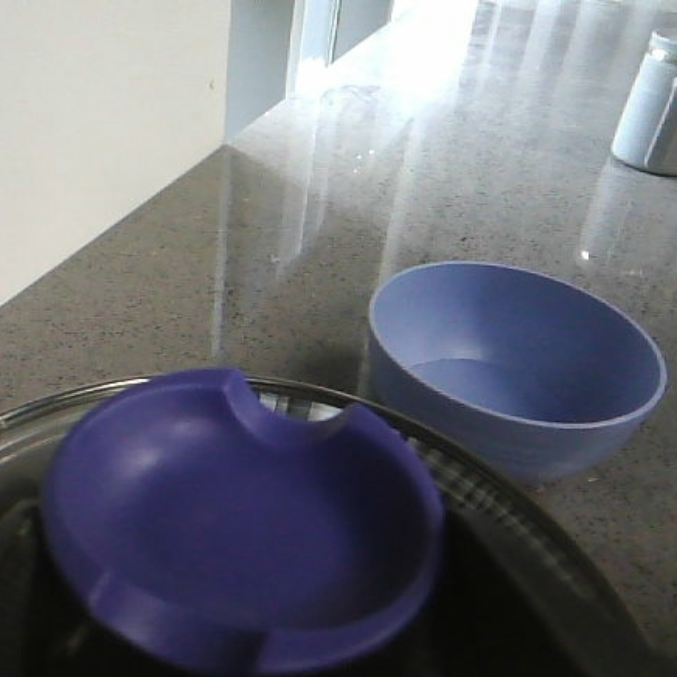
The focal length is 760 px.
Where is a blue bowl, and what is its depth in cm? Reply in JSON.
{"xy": [506, 357], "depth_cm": 46.5}
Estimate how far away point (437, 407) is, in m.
0.368
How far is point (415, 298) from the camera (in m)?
0.448
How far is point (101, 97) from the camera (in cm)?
52.9
